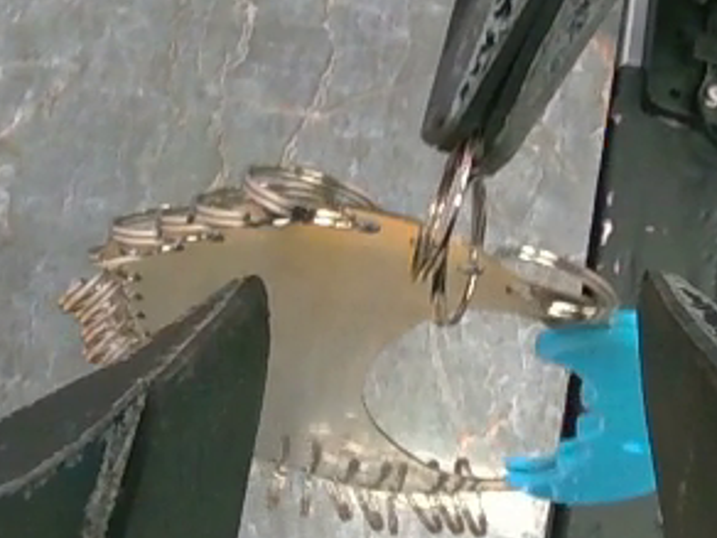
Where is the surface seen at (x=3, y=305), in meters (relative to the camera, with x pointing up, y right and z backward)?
(-0.013, -0.132, -0.378)

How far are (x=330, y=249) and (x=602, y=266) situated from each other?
29.8cm

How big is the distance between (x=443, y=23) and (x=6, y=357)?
0.246 m

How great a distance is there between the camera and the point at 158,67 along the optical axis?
42.8 cm

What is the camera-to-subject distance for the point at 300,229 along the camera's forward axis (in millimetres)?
153

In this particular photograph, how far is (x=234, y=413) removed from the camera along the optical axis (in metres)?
0.130

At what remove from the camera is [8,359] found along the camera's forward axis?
1.219 feet

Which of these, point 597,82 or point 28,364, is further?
point 597,82

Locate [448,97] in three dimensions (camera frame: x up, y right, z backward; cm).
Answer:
(2.3, 1.2, -12.7)

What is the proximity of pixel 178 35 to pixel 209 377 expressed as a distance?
345mm

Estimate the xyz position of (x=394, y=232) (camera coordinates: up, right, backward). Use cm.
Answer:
(0.6, 0.6, -14.8)

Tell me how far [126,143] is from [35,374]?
10.2 centimetres

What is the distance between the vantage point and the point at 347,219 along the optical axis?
0.150 metres

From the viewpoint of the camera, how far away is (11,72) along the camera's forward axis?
0.414 metres

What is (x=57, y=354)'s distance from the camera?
1.230 ft

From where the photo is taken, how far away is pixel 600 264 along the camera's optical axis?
43.0 cm

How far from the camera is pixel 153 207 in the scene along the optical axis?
15.90 inches

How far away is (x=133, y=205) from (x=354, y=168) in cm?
9.4

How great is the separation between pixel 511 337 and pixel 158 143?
17.1 centimetres
